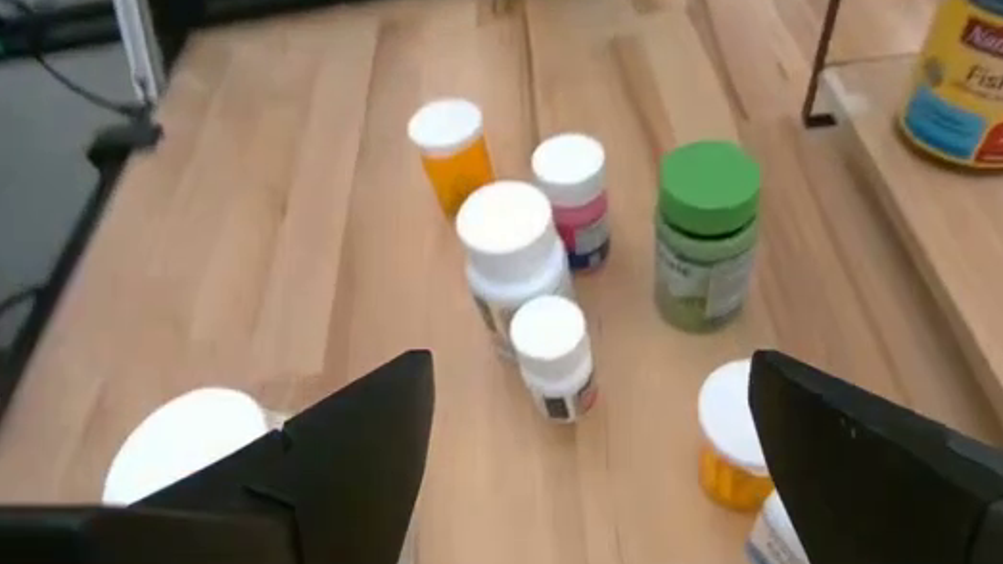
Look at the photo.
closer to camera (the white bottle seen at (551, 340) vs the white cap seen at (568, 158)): the white bottle
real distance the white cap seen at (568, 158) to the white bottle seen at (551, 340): 10.4 cm
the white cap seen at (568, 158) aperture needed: 3.5 cm
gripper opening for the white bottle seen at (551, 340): 3.2 cm
